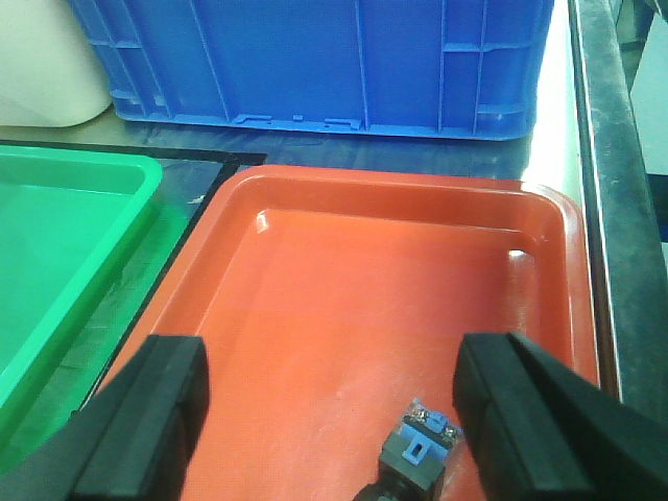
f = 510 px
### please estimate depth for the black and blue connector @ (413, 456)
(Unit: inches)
9.4 inches

